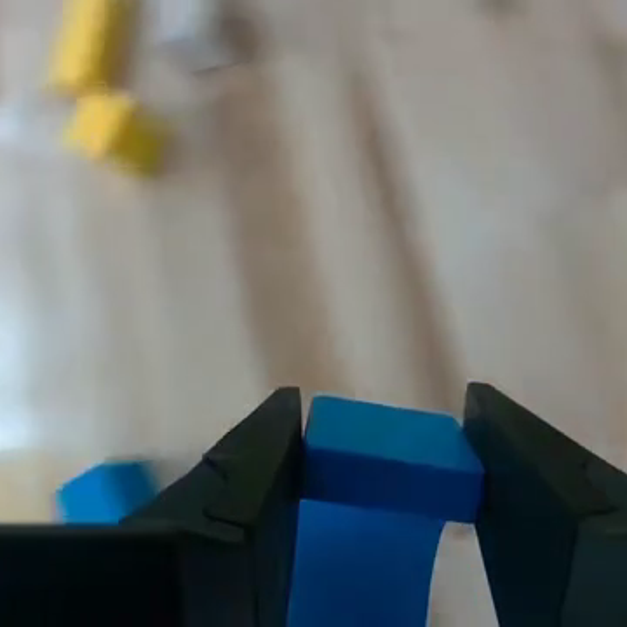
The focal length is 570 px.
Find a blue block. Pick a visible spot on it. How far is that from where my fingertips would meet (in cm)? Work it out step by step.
Where the fingertips would meet: at (383, 417), depth ≈ 11.0 cm
Blue block: at (391, 460), depth ≈ 8.5 cm
Forward = object depth - fingertip depth = 8.5 - 11.0 = -2.5 cm
Right of the fingertips ≈ -0.1 cm
Down from the fingertips ≈ 0.2 cm
Straight-line distance = √(forward² + right² + down²) = √((-2.5)² + (-0.1)² + 0.2²) = 2.5 cm
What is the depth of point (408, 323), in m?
0.240
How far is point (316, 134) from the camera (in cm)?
27.2
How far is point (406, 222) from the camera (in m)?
0.249
